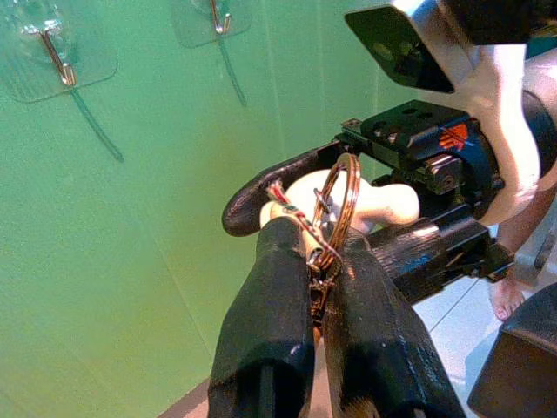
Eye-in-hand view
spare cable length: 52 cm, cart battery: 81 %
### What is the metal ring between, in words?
The metal ring is between the tips of the two black gripper fingers.

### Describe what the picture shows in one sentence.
Black gripper fingers are holding a metal key ring with a cream charm in front of a green wall with clear-backed hooks, with other black and white hardware and a bare foot at the right.

### Now determine: the spot at (x=314, y=256) or the spot at (x=526, y=137), which is farther from the camera?
The spot at (x=526, y=137)

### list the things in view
gripper fingers, metal ring, cream charm, two wall hooks, green wall, black and white hardware, bare foot

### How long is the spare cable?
The spare cable is 52 cm long.

### How far back from the lens is the point seen at (x=335, y=209)? Measure in inches.
4.0 inches

